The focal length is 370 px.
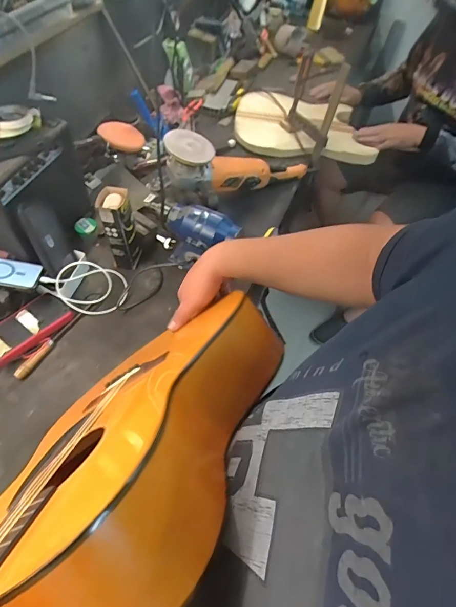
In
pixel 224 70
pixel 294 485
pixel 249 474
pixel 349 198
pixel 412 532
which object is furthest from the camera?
pixel 349 198

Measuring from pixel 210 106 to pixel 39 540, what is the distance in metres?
1.333

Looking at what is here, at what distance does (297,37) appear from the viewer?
183.2 centimetres

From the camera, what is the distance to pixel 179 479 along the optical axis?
0.999ft

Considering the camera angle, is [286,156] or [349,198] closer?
[286,156]

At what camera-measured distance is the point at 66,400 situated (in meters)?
0.706

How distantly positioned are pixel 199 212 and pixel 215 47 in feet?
2.868

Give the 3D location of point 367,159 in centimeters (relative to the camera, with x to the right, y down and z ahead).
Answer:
(45.0, -46.4, 119.9)

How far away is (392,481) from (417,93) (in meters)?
1.625

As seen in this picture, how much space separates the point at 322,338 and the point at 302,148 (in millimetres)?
782

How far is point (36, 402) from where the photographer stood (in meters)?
0.699

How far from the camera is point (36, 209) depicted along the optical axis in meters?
0.760

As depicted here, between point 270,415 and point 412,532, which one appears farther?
point 270,415

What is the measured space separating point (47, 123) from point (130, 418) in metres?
0.663

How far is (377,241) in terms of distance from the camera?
46.6 centimetres

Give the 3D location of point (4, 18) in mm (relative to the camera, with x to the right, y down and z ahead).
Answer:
(-365, -466, 608)

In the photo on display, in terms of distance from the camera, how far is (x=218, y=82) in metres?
1.293

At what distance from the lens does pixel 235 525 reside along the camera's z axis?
29.7 cm

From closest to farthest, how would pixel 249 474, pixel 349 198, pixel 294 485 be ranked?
pixel 294 485 < pixel 249 474 < pixel 349 198

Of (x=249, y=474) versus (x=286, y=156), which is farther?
(x=286, y=156)

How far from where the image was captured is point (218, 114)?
1.292 m

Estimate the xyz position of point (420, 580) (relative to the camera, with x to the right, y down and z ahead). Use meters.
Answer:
(0.089, 0.128, 0.172)

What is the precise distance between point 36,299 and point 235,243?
49.7 cm
